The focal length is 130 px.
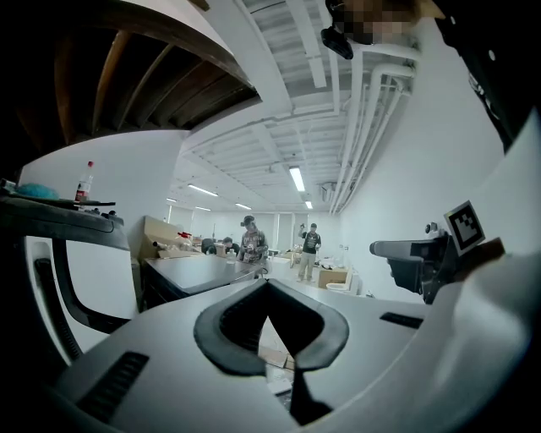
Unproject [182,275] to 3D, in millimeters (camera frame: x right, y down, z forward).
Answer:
(-397, 275, 500)

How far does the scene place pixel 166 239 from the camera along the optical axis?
4.428 ft

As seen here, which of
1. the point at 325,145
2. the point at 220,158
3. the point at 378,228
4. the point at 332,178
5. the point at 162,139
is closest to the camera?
the point at 162,139

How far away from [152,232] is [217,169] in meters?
2.28

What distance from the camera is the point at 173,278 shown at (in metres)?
0.44

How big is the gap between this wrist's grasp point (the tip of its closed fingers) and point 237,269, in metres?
0.71

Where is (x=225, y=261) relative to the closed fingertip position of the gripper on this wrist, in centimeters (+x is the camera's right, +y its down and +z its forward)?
(-31.9, 28.2, 78.2)

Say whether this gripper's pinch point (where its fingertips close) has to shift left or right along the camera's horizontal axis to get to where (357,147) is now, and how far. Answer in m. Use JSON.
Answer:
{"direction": "right", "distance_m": 1.163}

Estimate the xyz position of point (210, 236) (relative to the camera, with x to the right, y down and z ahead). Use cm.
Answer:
(-223.2, 77.6, 470.3)

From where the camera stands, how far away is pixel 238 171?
2939 mm

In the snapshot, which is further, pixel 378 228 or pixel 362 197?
pixel 362 197

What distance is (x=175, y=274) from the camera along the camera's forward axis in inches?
19.24

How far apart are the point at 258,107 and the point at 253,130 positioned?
0.39 metres

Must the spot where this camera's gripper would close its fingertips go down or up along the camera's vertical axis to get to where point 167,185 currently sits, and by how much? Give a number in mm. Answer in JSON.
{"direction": "up", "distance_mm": 476}

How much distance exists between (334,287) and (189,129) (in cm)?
372.4

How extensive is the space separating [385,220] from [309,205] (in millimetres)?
2893

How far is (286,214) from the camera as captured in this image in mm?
4874

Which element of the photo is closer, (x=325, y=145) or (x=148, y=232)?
(x=148, y=232)

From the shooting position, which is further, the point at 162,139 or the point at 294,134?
the point at 294,134

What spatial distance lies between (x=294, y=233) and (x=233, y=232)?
2.25 m

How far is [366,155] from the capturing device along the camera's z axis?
1.54 meters

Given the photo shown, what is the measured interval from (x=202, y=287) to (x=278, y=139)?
2203 mm

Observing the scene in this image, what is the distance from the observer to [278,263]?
3.43 m

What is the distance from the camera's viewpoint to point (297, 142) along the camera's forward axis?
1947mm

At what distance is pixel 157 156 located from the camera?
1.24 m

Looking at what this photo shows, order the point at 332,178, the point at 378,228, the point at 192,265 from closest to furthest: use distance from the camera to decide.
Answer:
the point at 192,265, the point at 378,228, the point at 332,178

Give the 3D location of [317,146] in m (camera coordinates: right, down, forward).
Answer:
(0.860, -1.202, 1.953)
